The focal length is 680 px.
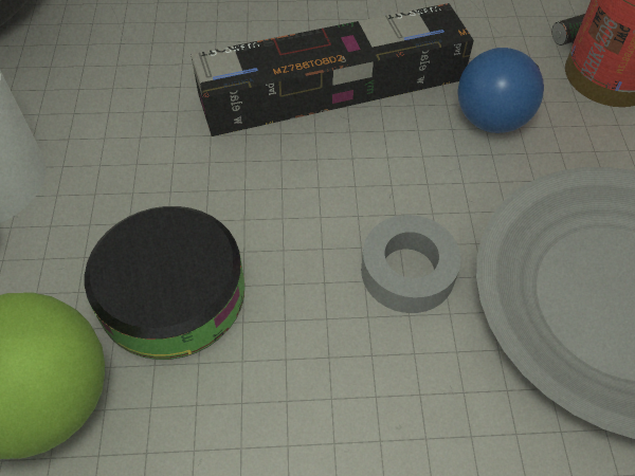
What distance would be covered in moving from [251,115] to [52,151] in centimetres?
13.6

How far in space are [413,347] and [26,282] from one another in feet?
0.754

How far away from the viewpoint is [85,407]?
32.5 cm

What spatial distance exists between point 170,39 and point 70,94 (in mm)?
88

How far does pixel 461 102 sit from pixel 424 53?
45 mm

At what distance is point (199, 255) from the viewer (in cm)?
37.5

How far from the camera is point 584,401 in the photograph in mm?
351

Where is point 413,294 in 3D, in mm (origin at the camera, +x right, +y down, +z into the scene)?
(54, 32, 381)

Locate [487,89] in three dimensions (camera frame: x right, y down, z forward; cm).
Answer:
(11.0, -9.6, 43.4)

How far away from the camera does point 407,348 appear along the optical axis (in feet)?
1.257

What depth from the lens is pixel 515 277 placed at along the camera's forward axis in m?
0.398

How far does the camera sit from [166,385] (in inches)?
14.57

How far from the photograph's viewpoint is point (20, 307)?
0.319 m

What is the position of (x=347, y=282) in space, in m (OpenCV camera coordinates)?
(0.018, 0.027, 0.407)

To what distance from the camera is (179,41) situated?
0.524m

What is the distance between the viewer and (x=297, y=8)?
0.548 metres

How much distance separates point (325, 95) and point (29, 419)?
0.917ft
